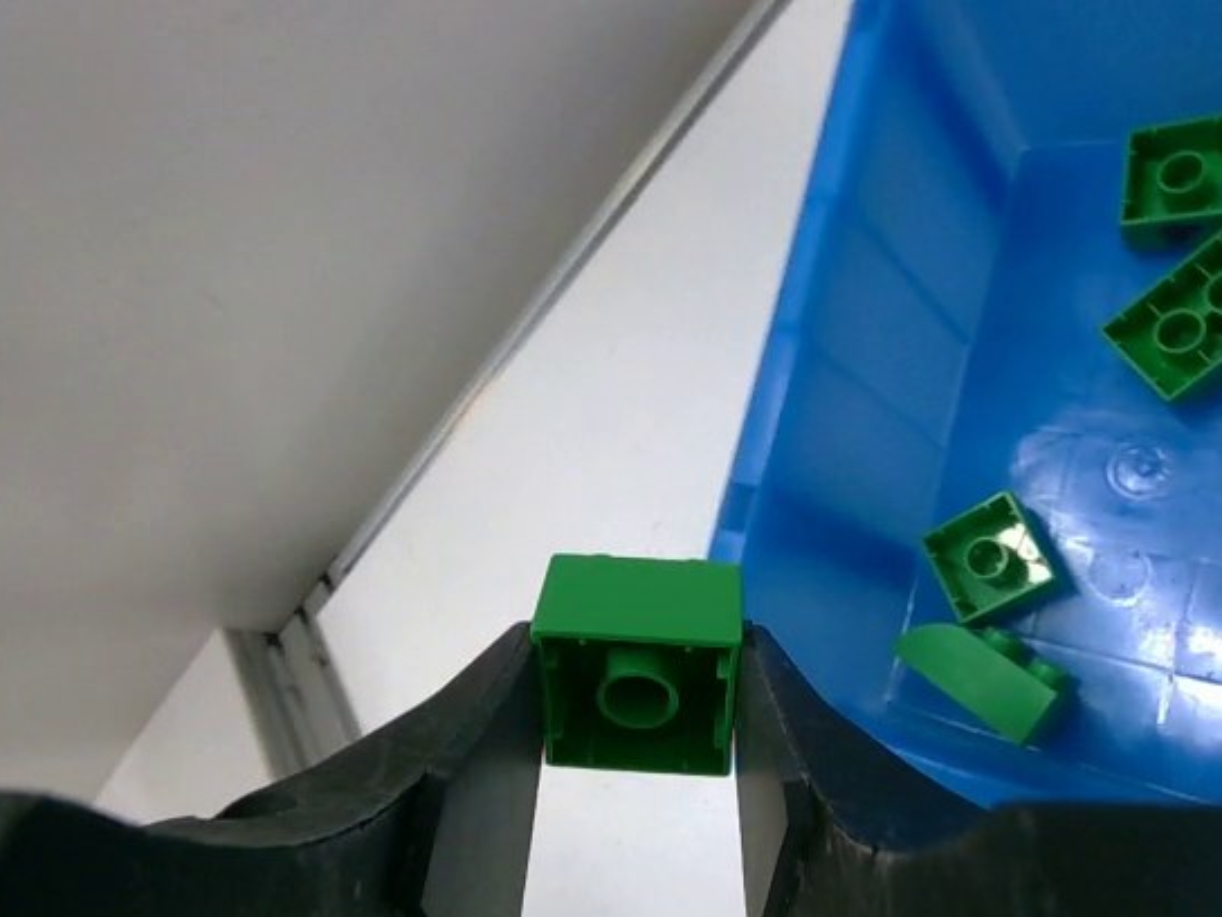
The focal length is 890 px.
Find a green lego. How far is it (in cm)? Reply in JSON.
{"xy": [636, 634], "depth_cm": 13.2}
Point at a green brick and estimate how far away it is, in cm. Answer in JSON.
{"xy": [1184, 169], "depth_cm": 26.3}
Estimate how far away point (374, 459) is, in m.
0.521
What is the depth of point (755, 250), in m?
0.376
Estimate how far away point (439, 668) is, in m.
0.441
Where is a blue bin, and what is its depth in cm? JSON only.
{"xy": [940, 371], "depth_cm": 29.1}
